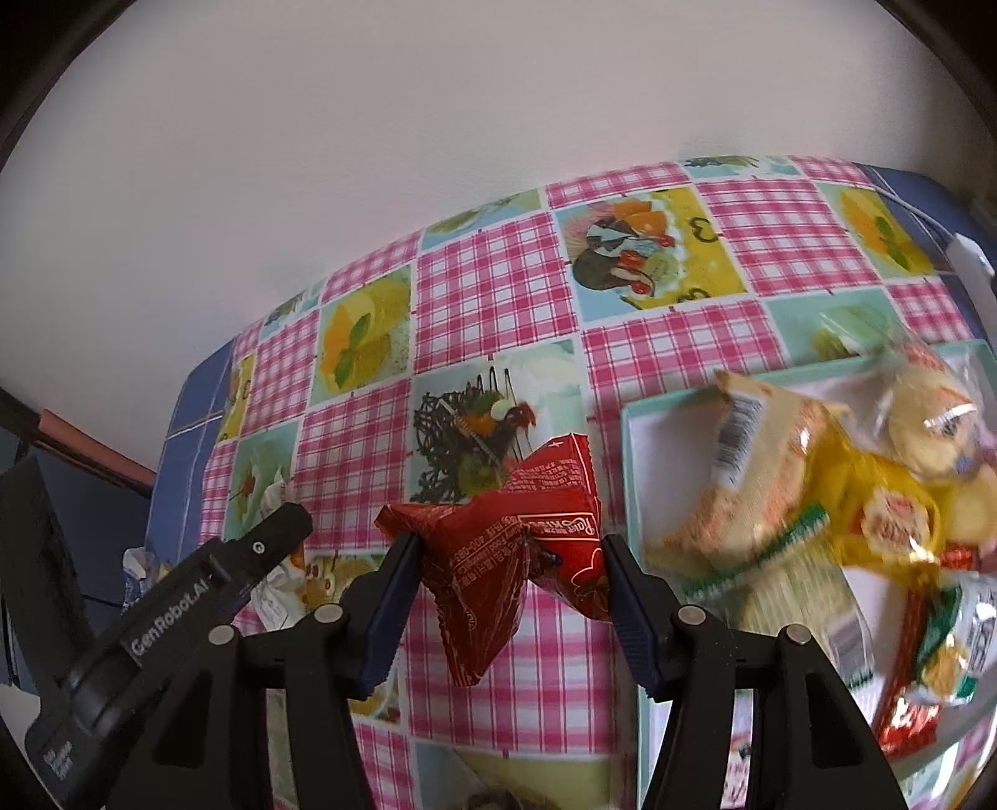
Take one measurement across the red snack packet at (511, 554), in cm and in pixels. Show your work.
True span ≈ 5.3 cm
Edges: (433, 593), (600, 512)
Apparent span = √((600 − 433)² + (593 − 512)²) = 186 px
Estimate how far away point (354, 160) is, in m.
0.263
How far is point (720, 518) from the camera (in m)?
0.128
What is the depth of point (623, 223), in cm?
24.7
